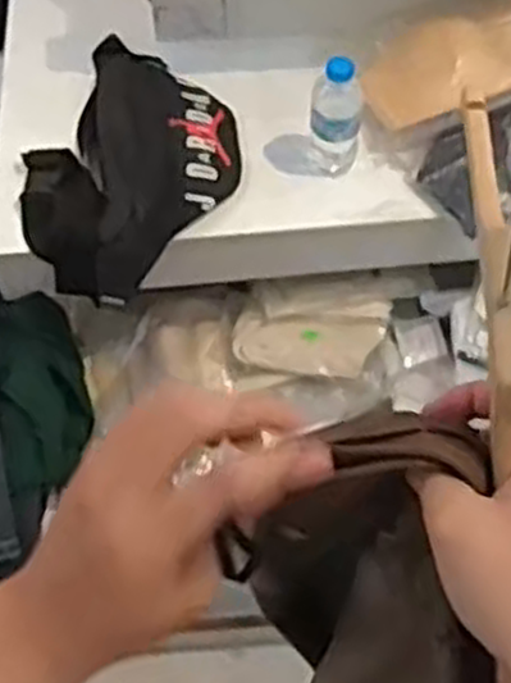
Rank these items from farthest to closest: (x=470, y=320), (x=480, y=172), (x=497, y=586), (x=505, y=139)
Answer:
1. (x=470, y=320)
2. (x=505, y=139)
3. (x=480, y=172)
4. (x=497, y=586)

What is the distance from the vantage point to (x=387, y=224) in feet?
3.709

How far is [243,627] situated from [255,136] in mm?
667

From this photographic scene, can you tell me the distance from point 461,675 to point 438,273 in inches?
33.79

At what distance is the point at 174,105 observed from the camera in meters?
1.130

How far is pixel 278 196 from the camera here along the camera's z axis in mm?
1145

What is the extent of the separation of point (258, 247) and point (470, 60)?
341mm

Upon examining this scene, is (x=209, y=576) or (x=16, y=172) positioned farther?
(x=16, y=172)

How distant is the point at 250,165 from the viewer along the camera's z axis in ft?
3.795

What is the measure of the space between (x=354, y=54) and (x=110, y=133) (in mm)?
319

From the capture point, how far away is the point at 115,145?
1143mm

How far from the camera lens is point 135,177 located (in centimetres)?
112.2

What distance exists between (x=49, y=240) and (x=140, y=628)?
792 mm

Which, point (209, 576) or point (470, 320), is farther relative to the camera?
point (470, 320)

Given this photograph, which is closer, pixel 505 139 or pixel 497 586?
pixel 497 586

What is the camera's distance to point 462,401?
1.387 ft

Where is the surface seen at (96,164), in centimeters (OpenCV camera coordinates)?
(-18.5, -20.9, 114.2)

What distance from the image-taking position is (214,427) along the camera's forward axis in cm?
37.8

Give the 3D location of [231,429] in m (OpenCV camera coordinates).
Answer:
(-0.008, 0.032, 0.380)

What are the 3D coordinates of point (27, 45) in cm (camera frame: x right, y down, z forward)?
(-30.1, -39.1, 127.0)

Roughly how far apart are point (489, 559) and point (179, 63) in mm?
1005

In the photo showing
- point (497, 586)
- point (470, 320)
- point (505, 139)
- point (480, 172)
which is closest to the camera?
point (497, 586)

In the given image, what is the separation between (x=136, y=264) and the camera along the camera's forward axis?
1.116 meters
